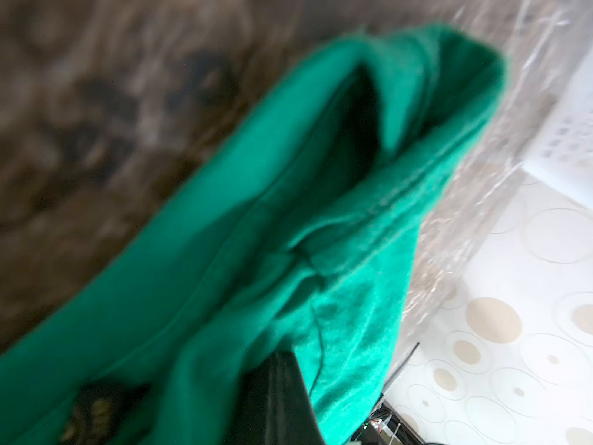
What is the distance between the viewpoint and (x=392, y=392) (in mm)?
862

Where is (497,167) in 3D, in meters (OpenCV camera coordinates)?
(0.164, -0.043, 0.221)

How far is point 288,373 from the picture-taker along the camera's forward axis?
7.7cm

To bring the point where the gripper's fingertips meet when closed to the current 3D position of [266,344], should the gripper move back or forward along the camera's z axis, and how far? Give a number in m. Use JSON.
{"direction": "back", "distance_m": 0.021}

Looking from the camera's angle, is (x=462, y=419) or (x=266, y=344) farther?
(x=462, y=419)

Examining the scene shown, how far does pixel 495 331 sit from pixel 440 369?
7.54 inches

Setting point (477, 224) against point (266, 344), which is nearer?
point (266, 344)

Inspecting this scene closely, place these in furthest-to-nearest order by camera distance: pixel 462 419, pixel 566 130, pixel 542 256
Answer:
pixel 462 419 → pixel 542 256 → pixel 566 130

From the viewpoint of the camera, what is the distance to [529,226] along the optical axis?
574mm

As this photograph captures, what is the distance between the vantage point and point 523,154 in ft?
0.93

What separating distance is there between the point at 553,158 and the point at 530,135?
0.05 metres

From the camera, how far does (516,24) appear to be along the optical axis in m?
0.10

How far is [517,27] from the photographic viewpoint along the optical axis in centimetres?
10.2

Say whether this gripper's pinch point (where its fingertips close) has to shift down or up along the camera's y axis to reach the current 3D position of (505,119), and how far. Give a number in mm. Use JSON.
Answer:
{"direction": "up", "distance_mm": 109}

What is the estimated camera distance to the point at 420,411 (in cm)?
80.5

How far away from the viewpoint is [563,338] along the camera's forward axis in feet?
1.85

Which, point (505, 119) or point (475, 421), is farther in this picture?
point (475, 421)

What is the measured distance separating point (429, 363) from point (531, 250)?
39.4 centimetres

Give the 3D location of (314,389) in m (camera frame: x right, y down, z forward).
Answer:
(0.007, 0.064, 0.103)

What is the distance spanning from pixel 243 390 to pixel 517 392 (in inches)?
33.02

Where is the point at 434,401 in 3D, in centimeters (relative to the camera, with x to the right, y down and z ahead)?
(39.9, 49.3, 77.2)

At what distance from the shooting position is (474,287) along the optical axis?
65.6 centimetres

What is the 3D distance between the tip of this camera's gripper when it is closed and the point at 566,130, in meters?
0.35

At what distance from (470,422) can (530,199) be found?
0.57 metres

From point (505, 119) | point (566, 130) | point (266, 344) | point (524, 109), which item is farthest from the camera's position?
point (566, 130)

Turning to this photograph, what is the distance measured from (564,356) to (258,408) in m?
0.78

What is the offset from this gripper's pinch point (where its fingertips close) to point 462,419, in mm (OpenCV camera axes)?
(457, 453, 630)
